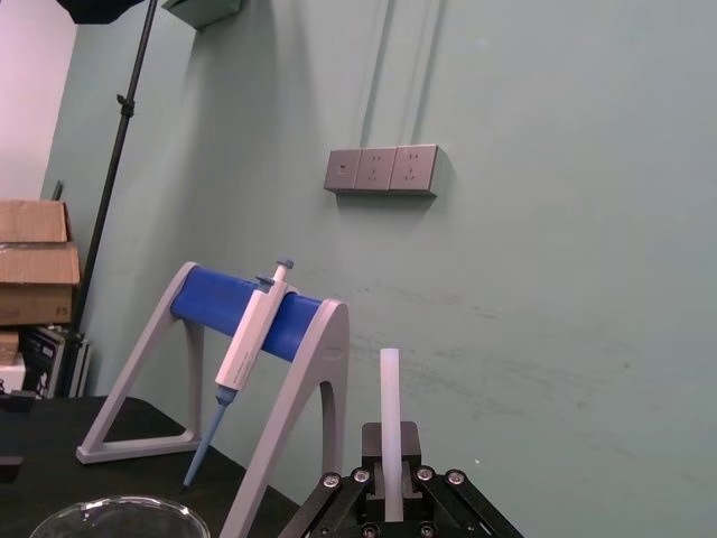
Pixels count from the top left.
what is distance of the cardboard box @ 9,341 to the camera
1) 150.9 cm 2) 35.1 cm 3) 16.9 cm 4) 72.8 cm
1
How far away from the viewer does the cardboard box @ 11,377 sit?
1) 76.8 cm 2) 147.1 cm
2
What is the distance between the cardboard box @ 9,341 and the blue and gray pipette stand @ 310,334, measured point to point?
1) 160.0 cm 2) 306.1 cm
1
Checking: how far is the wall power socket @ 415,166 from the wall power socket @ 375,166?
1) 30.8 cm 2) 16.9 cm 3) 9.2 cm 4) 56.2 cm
3
